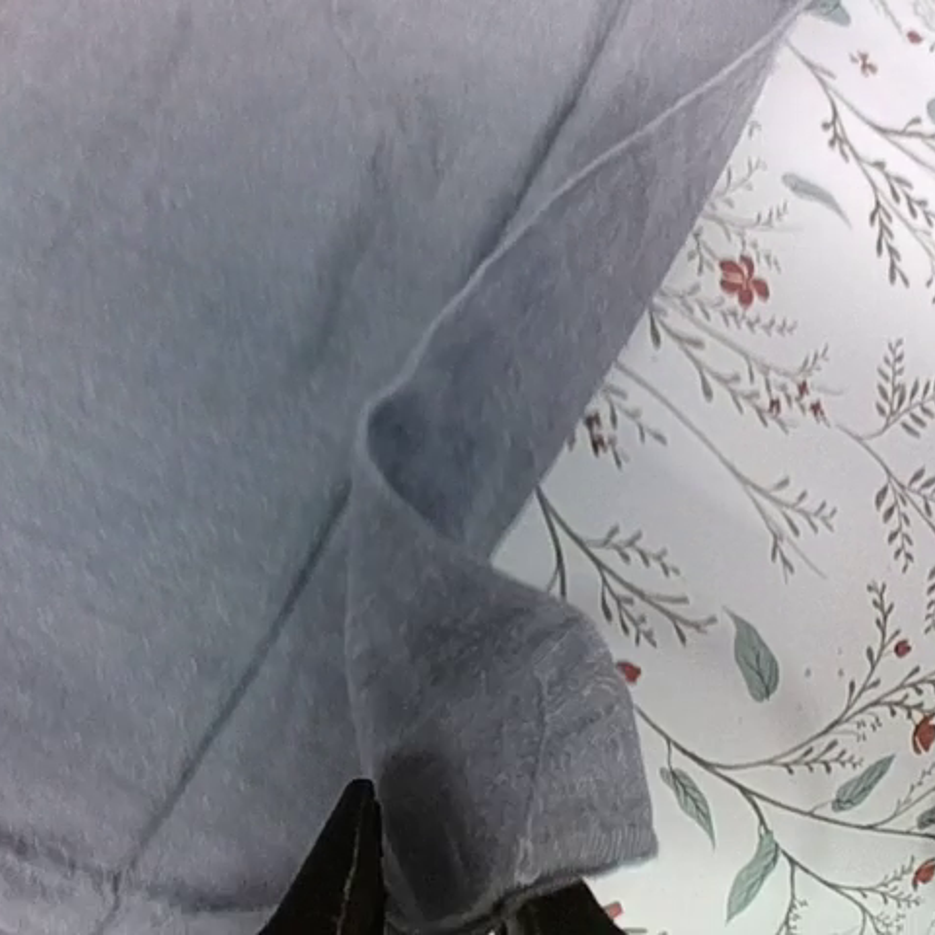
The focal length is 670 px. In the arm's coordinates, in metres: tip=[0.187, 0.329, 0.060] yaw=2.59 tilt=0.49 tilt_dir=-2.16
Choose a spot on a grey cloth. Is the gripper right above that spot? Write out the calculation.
Grey cloth: at (147, 579)
Going straight down, the gripper lands at: (429, 708)
Offset right in the image ≈ -0.064 m
Offset up in the image ≈ 0.030 m
Image right, in the arm's axes = (cos(yaw), sin(yaw)) = (cos(2.59), sin(2.59)) = (-0.852, 0.524)
Image up, in the arm's axes = (-sin(yaw), cos(yaw)) = (-0.524, -0.852)
Move = offset right * image right + offset up * image up = -0.064 * (-0.852, 0.524) + 0.030 * (-0.524, -0.852) = (0.039, -0.059) m
Goal = tip + move = (0.187, 0.329) + (0.039, -0.059) = (0.226, 0.270) m
Length of the move = sqrt(0.039^2 + (-0.059)^2) = 0.071 m
Lined up (within 0.02 m)? 0.071 >= 0.02, so no
